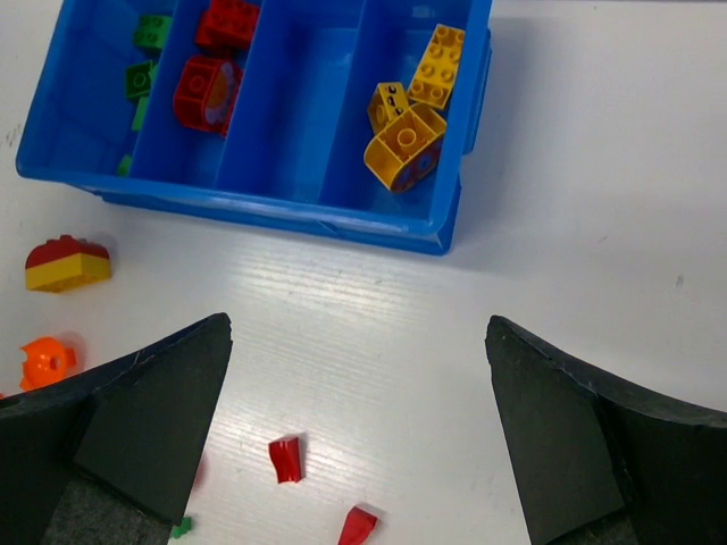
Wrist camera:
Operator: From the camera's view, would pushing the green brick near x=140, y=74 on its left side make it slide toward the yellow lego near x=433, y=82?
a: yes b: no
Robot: a
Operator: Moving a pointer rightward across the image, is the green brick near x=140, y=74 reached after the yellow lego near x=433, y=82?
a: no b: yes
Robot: a
